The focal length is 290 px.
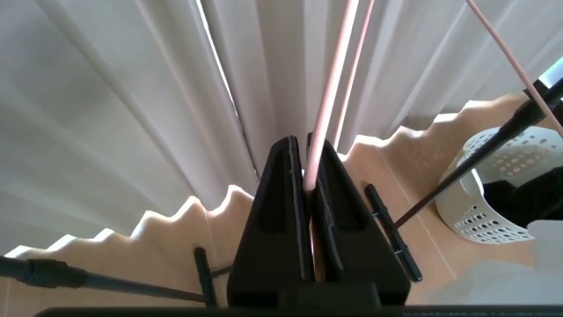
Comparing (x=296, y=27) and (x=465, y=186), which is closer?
(x=296, y=27)

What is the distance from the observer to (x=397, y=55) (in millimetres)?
878

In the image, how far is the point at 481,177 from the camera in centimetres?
122.2

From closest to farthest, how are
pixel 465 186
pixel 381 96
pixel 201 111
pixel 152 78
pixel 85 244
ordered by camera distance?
pixel 152 78, pixel 201 111, pixel 465 186, pixel 381 96, pixel 85 244

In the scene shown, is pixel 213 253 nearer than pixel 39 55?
No

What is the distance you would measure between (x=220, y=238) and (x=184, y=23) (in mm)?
878

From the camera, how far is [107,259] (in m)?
1.18

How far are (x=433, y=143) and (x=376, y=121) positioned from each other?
355 millimetres

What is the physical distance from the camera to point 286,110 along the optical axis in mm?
903

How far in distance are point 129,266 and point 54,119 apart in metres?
0.77

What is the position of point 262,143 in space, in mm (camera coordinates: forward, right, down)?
(963, -53, -51)

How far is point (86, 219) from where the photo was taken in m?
1.02

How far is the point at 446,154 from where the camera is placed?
129.3cm

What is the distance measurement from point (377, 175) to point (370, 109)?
33.2 centimetres

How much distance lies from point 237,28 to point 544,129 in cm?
108.3

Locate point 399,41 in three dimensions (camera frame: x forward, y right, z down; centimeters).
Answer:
(83.1, 35.4, -33.9)

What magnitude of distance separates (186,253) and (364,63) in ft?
3.18

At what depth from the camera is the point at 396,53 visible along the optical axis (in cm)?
86.8

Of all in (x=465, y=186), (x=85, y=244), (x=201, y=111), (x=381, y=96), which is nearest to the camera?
(x=201, y=111)

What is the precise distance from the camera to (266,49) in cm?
69.8

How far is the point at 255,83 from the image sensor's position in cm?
74.4

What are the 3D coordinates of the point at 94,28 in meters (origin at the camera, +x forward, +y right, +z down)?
(0.492, -0.317, -0.224)

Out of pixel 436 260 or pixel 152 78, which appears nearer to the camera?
pixel 152 78
